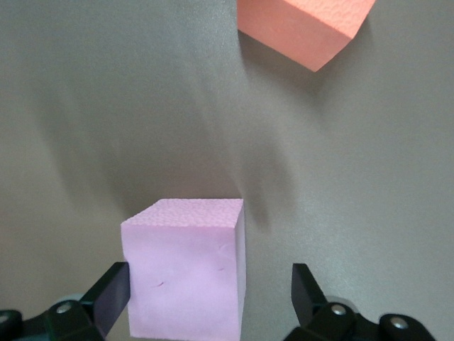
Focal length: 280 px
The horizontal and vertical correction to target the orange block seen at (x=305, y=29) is forty-eight millimetres right and one hundred thirty-five millimetres up.
